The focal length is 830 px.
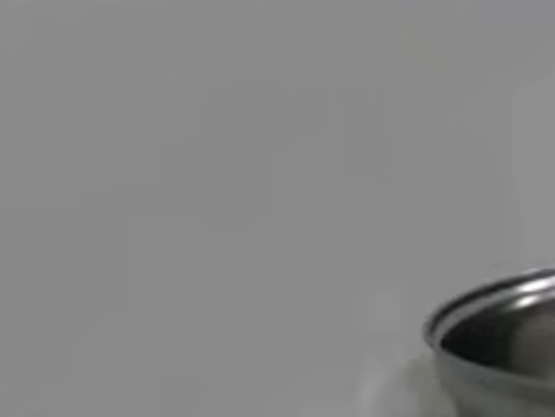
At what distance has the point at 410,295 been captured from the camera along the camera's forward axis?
0.686m

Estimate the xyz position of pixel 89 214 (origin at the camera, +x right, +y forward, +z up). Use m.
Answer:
(-0.157, 0.669, -0.005)

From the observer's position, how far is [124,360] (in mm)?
679

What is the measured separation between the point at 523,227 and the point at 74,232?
36.3 cm

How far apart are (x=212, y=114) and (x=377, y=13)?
15.1 centimetres

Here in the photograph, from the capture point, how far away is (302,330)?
0.685 m

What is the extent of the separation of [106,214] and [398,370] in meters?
0.349

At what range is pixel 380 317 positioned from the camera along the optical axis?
68.7cm

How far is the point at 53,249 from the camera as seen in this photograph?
2.196 ft

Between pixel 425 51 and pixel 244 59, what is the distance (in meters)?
0.141

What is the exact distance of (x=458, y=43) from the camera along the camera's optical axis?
0.673 m

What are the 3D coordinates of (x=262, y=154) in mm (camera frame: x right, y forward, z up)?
(-14, 672, 43)

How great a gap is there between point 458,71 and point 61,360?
0.398 m

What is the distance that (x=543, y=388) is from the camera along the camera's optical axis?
0.285 metres

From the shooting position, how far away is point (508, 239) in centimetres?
68.7

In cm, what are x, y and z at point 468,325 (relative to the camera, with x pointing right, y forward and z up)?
(9.3, 42.4, -5.9)

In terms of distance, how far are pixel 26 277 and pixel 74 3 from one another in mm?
227

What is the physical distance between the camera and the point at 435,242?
0.684 m
